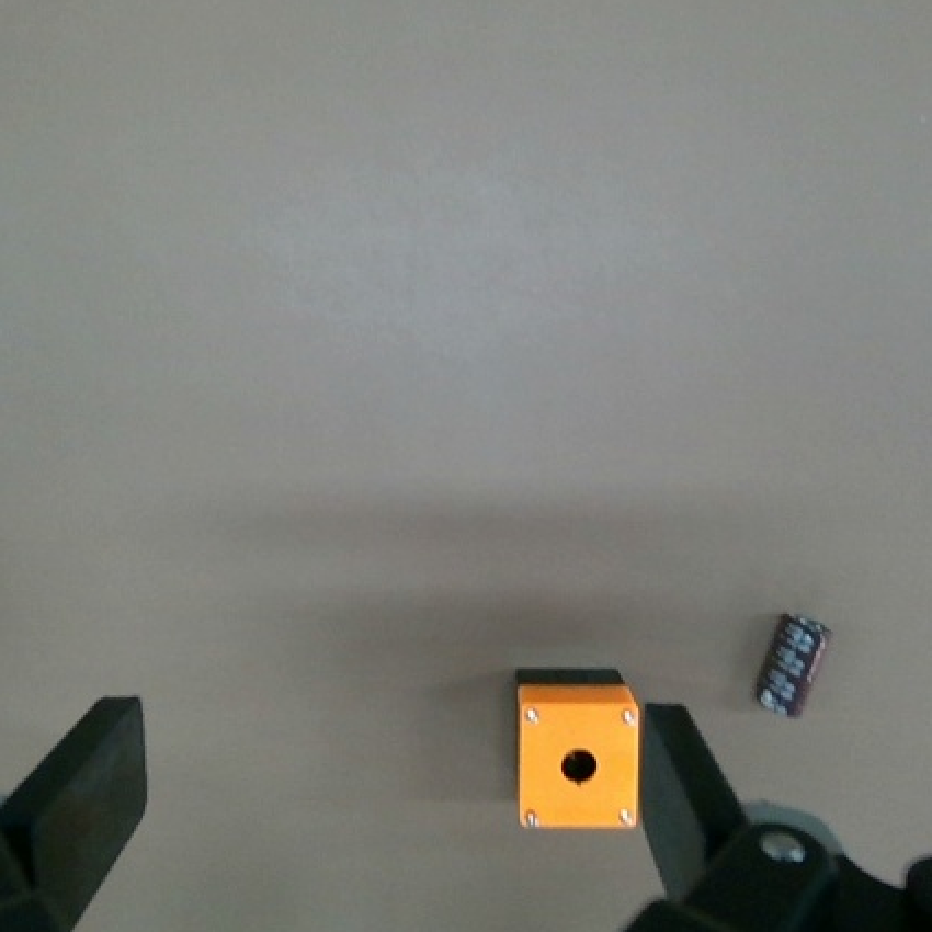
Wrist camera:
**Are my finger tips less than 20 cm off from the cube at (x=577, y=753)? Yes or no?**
No

